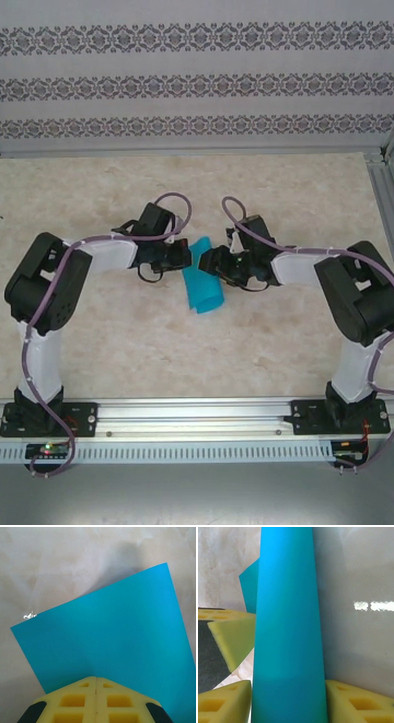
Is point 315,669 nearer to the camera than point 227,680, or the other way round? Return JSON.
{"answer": "point 315,669"}
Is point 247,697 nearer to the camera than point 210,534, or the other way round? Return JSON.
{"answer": "point 247,697"}
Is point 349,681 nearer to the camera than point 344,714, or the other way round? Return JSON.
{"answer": "point 344,714"}
